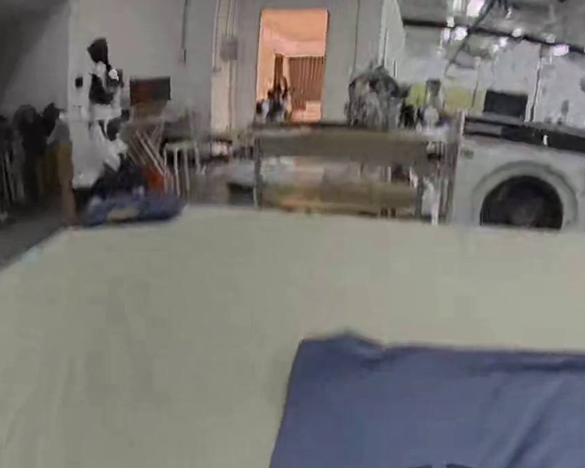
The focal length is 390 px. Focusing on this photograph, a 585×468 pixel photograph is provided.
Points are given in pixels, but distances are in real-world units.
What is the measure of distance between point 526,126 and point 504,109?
691.8cm

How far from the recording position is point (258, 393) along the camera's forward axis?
40.0cm

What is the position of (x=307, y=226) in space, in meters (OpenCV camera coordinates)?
(0.035, -0.018, 0.932)

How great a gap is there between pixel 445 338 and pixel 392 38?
24.096 ft

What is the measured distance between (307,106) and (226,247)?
6040 millimetres

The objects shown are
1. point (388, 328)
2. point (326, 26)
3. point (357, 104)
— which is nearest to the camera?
point (388, 328)

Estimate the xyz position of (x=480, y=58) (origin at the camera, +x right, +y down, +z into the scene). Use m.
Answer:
(3.468, -3.707, 6.852)

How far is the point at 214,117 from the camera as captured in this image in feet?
20.039

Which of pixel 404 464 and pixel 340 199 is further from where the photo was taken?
pixel 340 199

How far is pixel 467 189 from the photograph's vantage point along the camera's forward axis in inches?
54.36

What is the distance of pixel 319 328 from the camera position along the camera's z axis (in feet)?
1.686

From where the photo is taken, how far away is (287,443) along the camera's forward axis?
33.1cm

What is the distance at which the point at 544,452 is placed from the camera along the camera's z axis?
268 millimetres

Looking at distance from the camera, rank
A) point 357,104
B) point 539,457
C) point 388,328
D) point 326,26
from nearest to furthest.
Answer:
point 539,457 < point 388,328 < point 357,104 < point 326,26

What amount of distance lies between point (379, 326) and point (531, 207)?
1199 mm

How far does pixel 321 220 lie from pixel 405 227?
210 millimetres

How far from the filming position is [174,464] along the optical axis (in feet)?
1.035

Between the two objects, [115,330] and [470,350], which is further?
[115,330]

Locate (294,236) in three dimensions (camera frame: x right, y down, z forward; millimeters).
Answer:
(4, 6, 868)

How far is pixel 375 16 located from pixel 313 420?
6537 mm

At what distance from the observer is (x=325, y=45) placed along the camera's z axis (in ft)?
19.682

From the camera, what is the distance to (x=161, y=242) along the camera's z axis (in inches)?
33.44

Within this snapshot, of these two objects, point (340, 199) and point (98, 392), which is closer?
point (98, 392)
